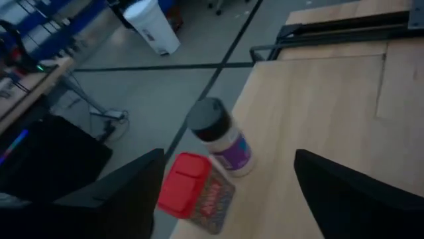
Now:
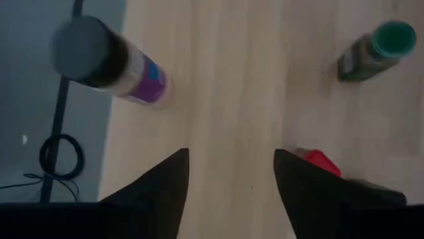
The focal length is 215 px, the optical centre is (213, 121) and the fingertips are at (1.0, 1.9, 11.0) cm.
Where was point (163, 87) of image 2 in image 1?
[247, 160]
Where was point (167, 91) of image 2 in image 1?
[249, 164]
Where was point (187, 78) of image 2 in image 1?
[268, 159]
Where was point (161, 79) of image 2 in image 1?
[247, 154]
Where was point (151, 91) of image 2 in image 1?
[236, 159]
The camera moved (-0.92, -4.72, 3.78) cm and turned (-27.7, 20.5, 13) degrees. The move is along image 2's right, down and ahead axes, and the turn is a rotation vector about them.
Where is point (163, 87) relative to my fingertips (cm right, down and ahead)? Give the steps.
In image 1: (247, 160)
Lens distortion: small
Corrected for the turn = (247, 160) rotated by (27.7, -20.5, -13) degrees = (164, 53)
Parallax in y = 53 - 87 = -34 px
Pixels from centre = 53 - 121 = -68 px
Depth = (focal length * move down - pixels from centre * move ahead) / parallax = (215 * (-4.72) - (-68) * 3.78) / (-34) = (-1014.8 - (-257.04)) / (-34) = -757.76 / (-34) = 22.3 cm
Right of the camera = (x - centre x) * depth / focal length = (163 - 213) * 22.3 / 215 = -5.2 cm
Down from the camera = (y - centre y) * depth / focal length = (87 - 121) * 22.3 / 215 = -3.5 cm
Offset = (right, down, depth) - fingertips = (-5.2, -3.5, 22.3) - (1.0, 1.9, 11.0) = (-6.2, -5.4, 11.3) cm
If I closed now, would that point be between the fingertips? no
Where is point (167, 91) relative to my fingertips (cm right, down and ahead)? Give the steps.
In image 1: (249, 164)
Lens distortion: small
Corrected for the turn = (249, 164) rotated by (27.7, -20.5, -13) degrees = (167, 57)
Parallax in y = 57 - 91 = -34 px
Pixels from centre = 57 - 121 = -64 px
Depth = (focal length * move down - pixels from centre * move ahead) / parallax = (215 * (-4.72) - (-64) * 3.78) / (-34) = (-1014.8 - (-241.92)) / (-34) = -772.88 / (-34) = 22.7 cm
Right of the camera = (x - centre x) * depth / focal length = (167 - 213) * 22.7 / 215 = -4.9 cm
Down from the camera = (y - centre y) * depth / focal length = (91 - 121) * 22.7 / 215 = -3.2 cm
Offset = (right, down, depth) - fingertips = (-4.9, -3.2, 22.7) - (1.0, 1.9, 11.0) = (-5.9, -5.1, 11.7) cm
If I closed now, would that point be between the fingertips? no
